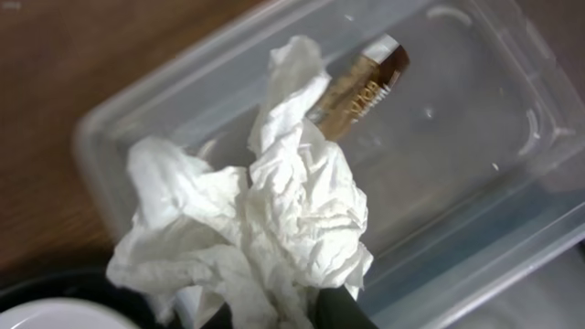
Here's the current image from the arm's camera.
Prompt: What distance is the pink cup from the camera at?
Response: I can't answer that: there isn't a pink cup in the photo.

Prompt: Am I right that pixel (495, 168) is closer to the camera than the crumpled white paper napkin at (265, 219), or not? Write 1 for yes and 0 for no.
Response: 0

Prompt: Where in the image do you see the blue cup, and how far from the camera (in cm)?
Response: I don't see a blue cup.

